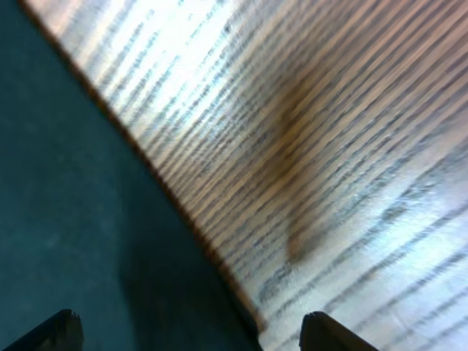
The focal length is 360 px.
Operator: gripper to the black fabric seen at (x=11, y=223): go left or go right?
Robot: left
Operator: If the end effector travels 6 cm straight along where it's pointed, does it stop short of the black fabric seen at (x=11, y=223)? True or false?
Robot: false
